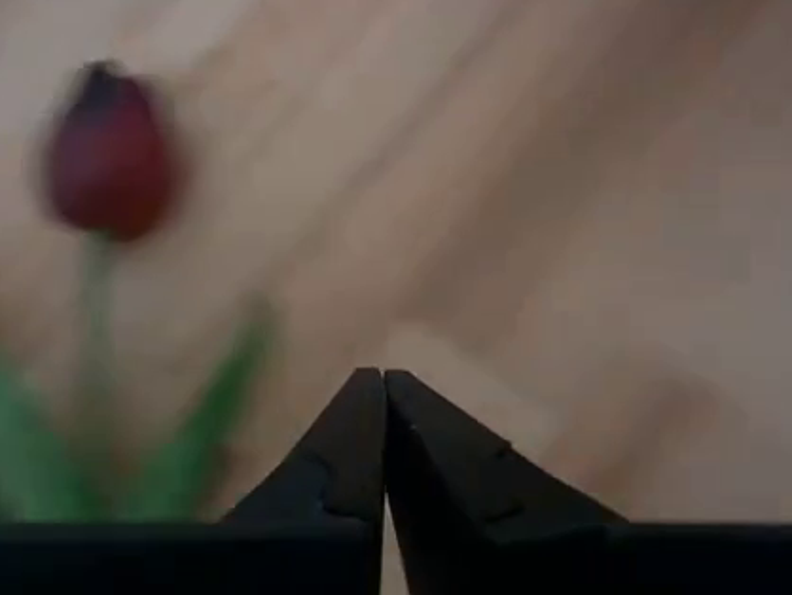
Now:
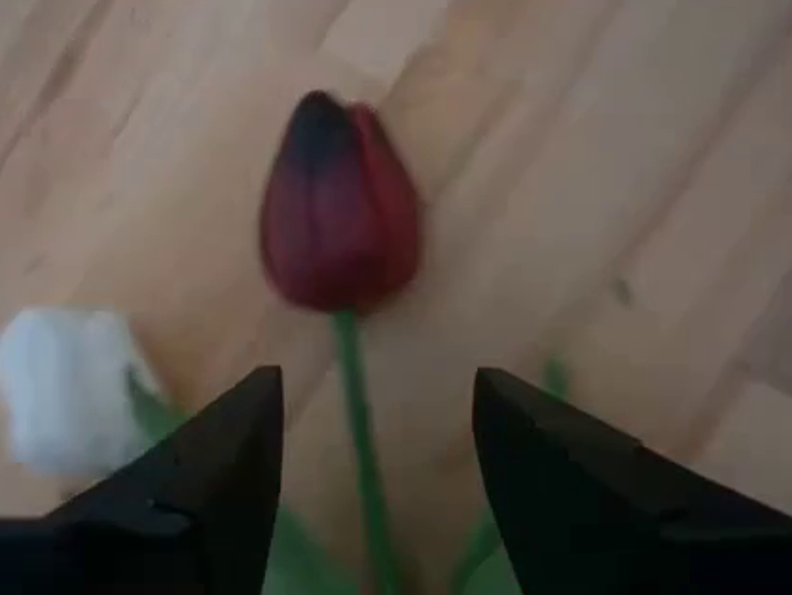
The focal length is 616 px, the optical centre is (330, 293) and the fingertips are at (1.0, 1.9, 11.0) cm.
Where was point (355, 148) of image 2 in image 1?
[110, 107]
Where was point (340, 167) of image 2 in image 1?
[93, 120]
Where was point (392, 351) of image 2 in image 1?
[145, 277]
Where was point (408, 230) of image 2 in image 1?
[152, 177]
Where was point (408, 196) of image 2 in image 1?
[162, 145]
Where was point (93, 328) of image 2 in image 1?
out of view
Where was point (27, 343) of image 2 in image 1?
out of view
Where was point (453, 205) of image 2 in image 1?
[219, 166]
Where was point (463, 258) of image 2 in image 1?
[218, 207]
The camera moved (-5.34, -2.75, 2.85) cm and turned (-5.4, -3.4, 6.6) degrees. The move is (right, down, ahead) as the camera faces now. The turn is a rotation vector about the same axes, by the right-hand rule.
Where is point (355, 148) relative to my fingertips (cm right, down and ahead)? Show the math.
Same point in image 1: (110, 107)
Lens distortion: small
With the camera's turn undone = (110, 107) rotated by (5.4, 3.4, -6.6) degrees = (121, 71)
Parallax in x = 121 − 355 = -234 px
Pixels from centre = 121 − 330 = -209 px
Depth = (focal length × move right − pixels from centre × move ahead) ÷ parallax = (616 × (-5.34) − (-209) × 2.85) ÷ (-234) = (-3289.44 − (-595.65)) ÷ (-234) = -2693.79 ÷ (-234) = 11.5 cm
Right of the camera = (x − centre x) × depth ÷ focal length = (355 − 330) × 11.5 ÷ 616 = 0.5 cm
Down from the camera = (y − centre y) × depth ÷ focal length = (148 − 293) × 11.5 ÷ 616 = -2.7 cm
Offset = (right, down, depth) − fingertips = (0.5, -2.7, 11.5) − (1.0, 1.9, 11.0) = (-0.5, -4.6, 0.5) cm
If I closed now, would that point be between the fingertips? no
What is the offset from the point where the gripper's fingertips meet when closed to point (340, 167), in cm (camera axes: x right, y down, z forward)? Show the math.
Same point in image 1: (93, 120)
Lens distortion: small
With the camera's turn undone = (93, 120) rotated by (5.4, 3.4, -6.6) degrees = (106, 87)
Parallax in x = 106 − 340 = -234 px
Pixels from centre = 106 − 330 = -224 px
Depth = (focal length × move right − pixels from centre × move ahead) ÷ parallax = (616 × (-5.34) − (-224) × 2.85) ÷ (-234) = (-3289.44 − (-638.4)) ÷ (-234) = -2651.04 ÷ (-234) = 11.3 cm
Right of the camera = (x − centre x) × depth ÷ focal length = (340 − 330) × 11.3 ÷ 616 = 0.2 cm
Down from the camera = (y − centre y) × depth ÷ focal length = (167 − 293) × 11.3 ÷ 616 = -2.3 cm
Offset = (right, down, depth) − fingertips = (0.2, -2.3, 11.3) − (1.0, 1.9, 11.0) = (-0.8, -4.2, 0.3) cm
If I closed now, would that point be between the fingertips? no
